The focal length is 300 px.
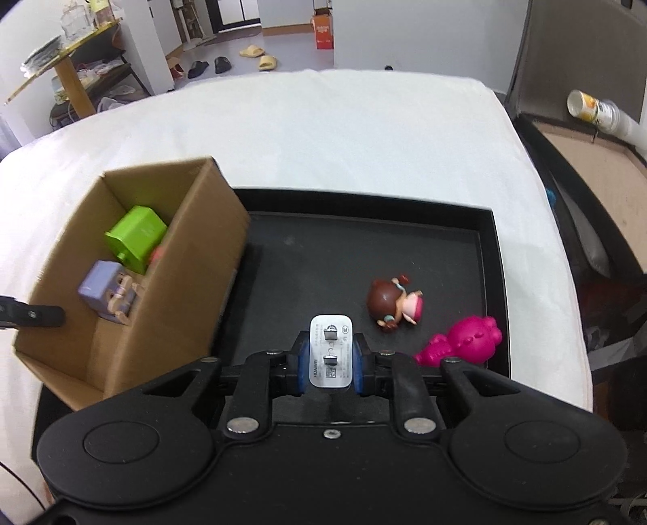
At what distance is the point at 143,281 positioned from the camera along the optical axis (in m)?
0.254

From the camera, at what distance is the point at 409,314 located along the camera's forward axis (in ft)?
0.711

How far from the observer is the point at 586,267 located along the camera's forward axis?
0.922 ft

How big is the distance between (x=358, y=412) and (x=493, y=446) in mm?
171

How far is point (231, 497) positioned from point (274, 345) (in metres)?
0.199

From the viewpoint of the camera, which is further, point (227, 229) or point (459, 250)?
point (459, 250)

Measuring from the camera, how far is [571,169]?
30.5 centimetres

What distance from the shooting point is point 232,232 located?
22.7 cm

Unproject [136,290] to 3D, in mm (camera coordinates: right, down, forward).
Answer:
(-190, 21, 247)

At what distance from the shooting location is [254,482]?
4.1 cm

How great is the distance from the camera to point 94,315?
23.0 centimetres

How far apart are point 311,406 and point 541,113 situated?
687 mm

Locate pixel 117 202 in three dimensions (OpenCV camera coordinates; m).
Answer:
(-0.225, -0.069, 0.251)

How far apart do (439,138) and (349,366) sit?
347 mm

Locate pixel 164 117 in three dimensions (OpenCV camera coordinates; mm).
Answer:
(-328, -295, 468)

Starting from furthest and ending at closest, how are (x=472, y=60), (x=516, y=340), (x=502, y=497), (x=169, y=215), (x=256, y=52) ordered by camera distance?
(x=256, y=52)
(x=472, y=60)
(x=169, y=215)
(x=516, y=340)
(x=502, y=497)

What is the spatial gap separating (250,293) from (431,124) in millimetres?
331

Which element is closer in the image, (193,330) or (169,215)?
(193,330)

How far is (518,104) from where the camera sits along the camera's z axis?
47.1 centimetres

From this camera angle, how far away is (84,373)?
20.5 cm

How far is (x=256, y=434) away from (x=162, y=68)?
2.070m

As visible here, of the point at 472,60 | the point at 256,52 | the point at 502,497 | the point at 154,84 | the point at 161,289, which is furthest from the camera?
the point at 256,52

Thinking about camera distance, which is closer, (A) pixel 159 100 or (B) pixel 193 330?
(B) pixel 193 330
